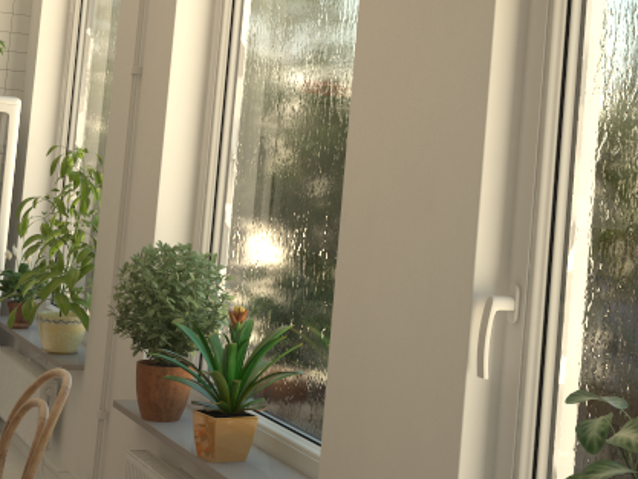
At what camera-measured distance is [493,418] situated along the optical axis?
8.95 feet

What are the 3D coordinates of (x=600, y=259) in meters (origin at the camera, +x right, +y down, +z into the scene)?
(0.52, 0.04, 2.49)

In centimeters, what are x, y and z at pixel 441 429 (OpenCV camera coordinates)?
(25, 38, 278)

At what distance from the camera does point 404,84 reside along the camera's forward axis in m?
3.02

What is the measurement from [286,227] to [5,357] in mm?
2702

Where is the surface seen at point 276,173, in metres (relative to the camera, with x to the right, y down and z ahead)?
(-0.13, -0.20, 4.20)

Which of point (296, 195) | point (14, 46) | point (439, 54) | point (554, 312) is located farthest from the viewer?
point (14, 46)

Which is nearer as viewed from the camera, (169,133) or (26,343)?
(169,133)

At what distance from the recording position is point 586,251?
8.31 ft

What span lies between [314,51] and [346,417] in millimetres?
1241

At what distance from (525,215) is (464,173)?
0.16 metres

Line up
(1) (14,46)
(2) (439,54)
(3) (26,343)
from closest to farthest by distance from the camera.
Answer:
(2) (439,54), (3) (26,343), (1) (14,46)

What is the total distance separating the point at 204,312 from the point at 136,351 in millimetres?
243

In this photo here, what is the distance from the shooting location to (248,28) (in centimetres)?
453

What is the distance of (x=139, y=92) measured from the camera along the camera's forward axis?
16.5 feet

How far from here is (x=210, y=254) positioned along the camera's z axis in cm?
440

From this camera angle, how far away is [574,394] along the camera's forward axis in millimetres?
1581

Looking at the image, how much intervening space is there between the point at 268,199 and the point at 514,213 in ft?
5.37

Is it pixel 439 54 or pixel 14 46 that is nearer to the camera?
pixel 439 54

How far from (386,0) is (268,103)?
122cm

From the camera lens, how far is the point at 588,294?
252 cm

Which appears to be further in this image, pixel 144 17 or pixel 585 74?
pixel 144 17

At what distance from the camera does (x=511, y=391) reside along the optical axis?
2.69 m
